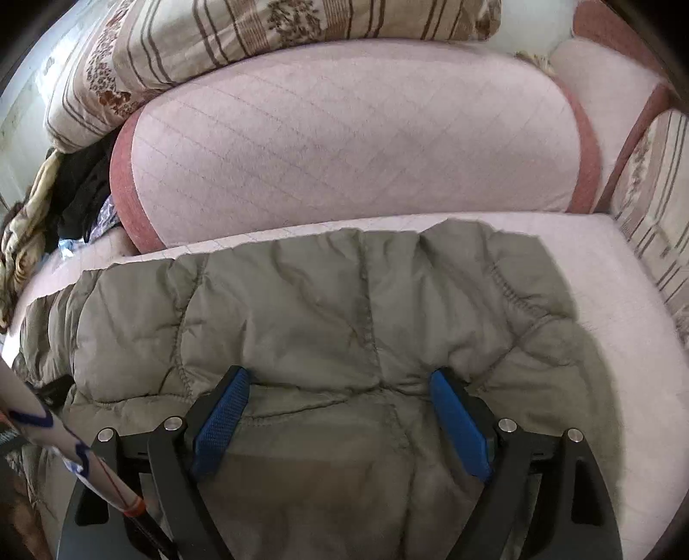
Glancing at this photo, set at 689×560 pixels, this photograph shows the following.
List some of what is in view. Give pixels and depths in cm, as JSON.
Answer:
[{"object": "cushion", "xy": [357, 129], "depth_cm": 25.2}, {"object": "padded jacket", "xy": [327, 310], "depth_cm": 12.0}]

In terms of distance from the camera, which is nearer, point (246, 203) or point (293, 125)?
point (293, 125)

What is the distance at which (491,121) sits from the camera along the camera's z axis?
0.767 feet

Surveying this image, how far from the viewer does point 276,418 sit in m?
0.106

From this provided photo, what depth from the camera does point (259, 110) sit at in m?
0.239

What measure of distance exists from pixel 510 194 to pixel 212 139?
0.397 m

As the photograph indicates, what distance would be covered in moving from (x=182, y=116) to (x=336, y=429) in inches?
14.77

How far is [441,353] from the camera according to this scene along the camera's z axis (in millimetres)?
108

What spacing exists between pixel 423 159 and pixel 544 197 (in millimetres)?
212

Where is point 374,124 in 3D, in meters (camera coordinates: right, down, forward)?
(0.037, -0.192, 0.249)

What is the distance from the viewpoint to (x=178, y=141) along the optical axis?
0.247 metres

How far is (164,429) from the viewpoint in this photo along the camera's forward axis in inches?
2.41

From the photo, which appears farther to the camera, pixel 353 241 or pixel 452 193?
pixel 452 193

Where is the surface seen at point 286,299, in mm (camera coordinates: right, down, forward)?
(-25, 1, 118)

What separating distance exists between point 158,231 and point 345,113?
1.020 ft

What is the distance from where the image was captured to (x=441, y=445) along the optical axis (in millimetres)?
94

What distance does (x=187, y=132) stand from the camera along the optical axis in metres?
0.243

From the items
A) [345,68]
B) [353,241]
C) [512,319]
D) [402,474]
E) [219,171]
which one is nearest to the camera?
[402,474]
